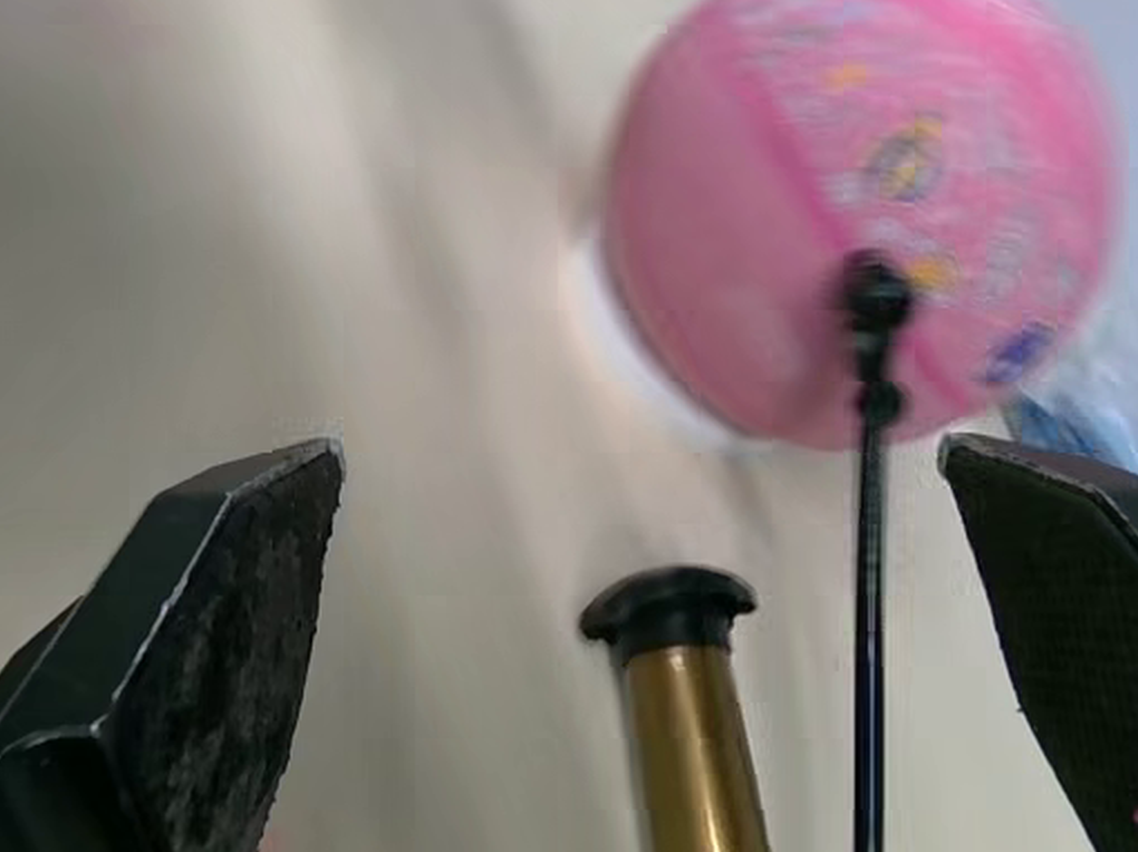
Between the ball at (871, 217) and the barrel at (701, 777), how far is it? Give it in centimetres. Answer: 15.5
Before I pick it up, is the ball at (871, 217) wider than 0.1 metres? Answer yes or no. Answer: yes
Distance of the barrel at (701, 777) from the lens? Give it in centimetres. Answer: 22.7
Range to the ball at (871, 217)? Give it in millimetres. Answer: 238
